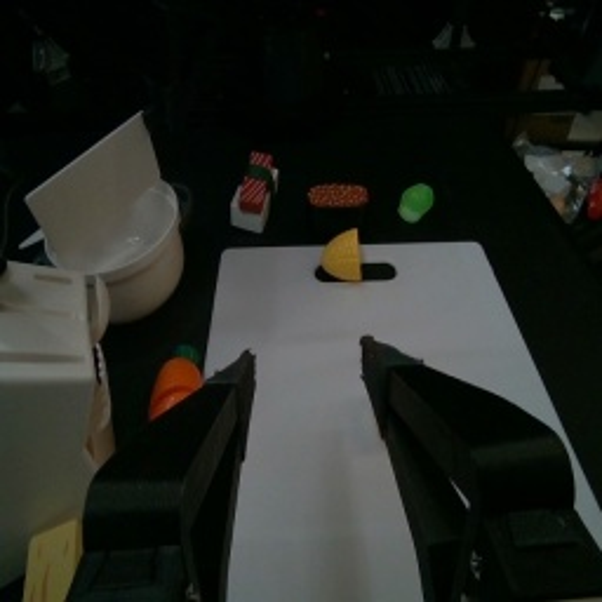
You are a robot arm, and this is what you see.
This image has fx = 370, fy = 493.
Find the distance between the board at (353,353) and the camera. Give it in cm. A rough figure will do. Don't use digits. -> Thirty-six centimetres.
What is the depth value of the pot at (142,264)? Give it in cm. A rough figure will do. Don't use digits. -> Thirty-five centimetres.
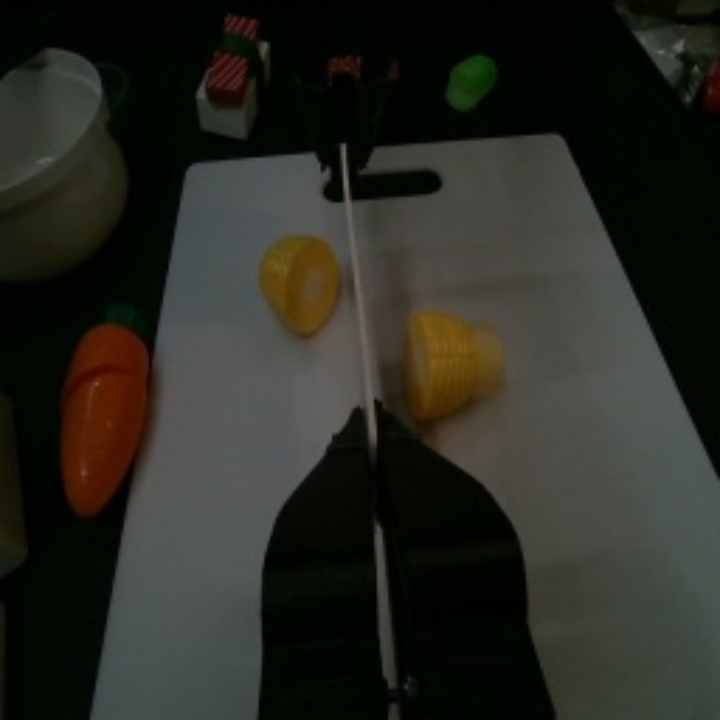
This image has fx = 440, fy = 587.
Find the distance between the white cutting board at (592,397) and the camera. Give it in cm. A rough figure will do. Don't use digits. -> Twenty-six centimetres.
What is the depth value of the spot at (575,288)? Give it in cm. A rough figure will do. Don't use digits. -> Thirty centimetres.
